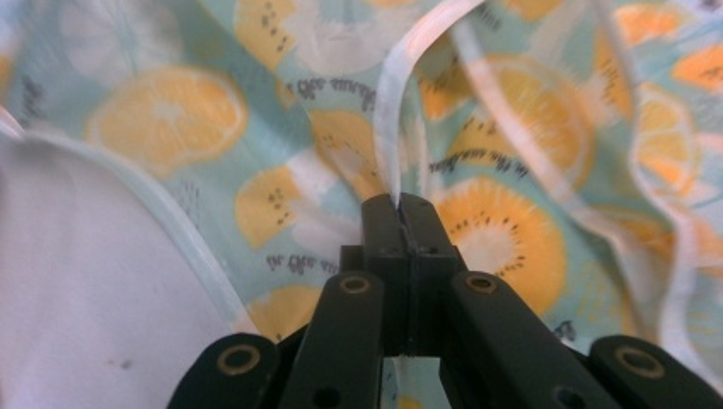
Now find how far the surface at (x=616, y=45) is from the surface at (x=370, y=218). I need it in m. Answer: 0.117
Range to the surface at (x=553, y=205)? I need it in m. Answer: 0.119
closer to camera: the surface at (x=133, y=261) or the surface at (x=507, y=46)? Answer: surface at (x=133, y=261)
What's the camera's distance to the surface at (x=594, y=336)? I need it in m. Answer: 0.091
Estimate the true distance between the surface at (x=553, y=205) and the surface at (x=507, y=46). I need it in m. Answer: 0.055
